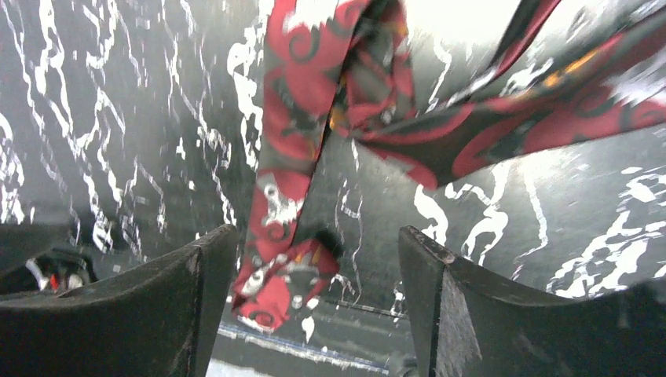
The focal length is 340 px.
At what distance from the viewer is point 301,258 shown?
263 millimetres

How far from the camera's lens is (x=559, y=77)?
0.191 m

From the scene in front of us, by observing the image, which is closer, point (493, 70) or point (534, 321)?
point (534, 321)

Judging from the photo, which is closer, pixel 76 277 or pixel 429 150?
pixel 429 150

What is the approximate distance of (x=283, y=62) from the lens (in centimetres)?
20.6

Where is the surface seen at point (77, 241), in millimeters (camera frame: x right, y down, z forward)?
(-301, 58, 395)

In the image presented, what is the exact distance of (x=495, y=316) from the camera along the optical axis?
0.062 metres

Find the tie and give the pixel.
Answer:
(290, 118)

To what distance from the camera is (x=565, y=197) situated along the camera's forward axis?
0.223m

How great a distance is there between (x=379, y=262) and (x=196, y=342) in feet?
0.643

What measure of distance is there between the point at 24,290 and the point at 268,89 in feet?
1.354

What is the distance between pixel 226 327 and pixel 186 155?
19.4cm

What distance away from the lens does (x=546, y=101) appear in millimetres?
193

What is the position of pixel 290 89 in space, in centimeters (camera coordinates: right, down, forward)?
(-2.7, -6.6, 21.7)

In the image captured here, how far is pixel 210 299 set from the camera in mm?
116

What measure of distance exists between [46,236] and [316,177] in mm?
234

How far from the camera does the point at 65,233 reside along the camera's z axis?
29.4 centimetres
